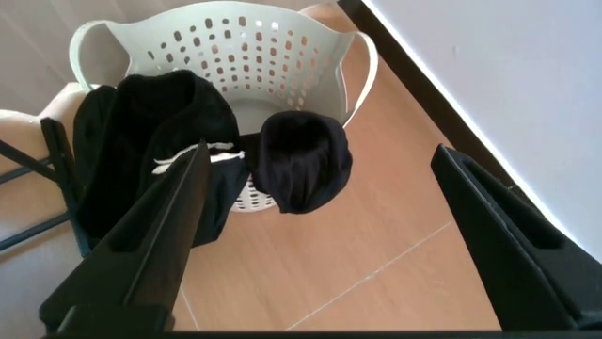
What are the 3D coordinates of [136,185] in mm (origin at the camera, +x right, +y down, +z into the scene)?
(-218, 22, 404)

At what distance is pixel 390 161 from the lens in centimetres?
86.7

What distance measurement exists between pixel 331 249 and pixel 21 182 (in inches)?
30.61

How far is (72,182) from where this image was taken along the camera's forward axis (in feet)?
2.411

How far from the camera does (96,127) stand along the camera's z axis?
0.426 metres

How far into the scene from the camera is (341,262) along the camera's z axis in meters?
0.742

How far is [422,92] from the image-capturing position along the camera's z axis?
93.6 centimetres

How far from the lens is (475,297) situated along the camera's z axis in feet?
2.404

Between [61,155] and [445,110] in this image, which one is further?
[445,110]

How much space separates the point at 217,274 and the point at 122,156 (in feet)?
1.317

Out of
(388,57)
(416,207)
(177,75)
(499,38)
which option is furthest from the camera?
(388,57)

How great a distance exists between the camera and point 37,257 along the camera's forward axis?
0.681 metres

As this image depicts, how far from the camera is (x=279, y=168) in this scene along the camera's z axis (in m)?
0.442

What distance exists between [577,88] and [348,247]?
1.853 feet

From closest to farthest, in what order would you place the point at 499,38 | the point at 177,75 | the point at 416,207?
the point at 177,75
the point at 499,38
the point at 416,207

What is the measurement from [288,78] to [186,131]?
38.1 centimetres

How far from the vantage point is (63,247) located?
694mm

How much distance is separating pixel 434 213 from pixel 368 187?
187 mm

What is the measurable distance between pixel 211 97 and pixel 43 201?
0.593m

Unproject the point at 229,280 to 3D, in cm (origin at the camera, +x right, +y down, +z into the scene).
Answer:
(-16.3, 25.5, 70.3)

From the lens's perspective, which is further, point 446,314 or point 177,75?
point 446,314

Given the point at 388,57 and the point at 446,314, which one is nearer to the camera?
the point at 446,314

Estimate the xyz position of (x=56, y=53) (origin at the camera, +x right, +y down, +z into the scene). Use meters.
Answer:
(-0.584, -0.276, 0.724)
